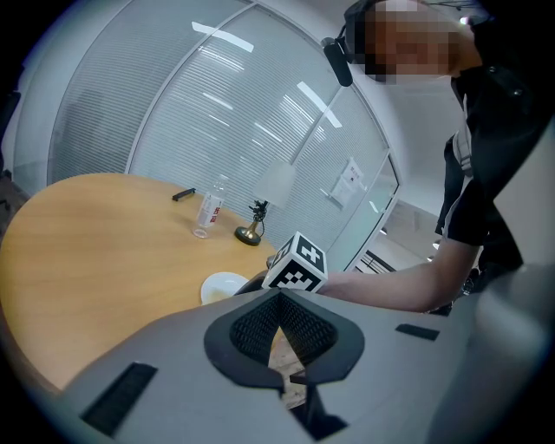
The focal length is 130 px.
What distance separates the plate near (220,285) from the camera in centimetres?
roughly 29.4cm
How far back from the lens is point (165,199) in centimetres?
roughly 49.7cm
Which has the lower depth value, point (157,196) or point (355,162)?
point (157,196)
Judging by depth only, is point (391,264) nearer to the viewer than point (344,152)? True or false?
false
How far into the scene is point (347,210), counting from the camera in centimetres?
roughly 150.7cm
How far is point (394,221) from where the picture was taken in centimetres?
roughly 318.1cm
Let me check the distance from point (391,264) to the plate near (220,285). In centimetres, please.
roughly 458.3cm
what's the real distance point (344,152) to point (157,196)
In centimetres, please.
roughly 152.1cm
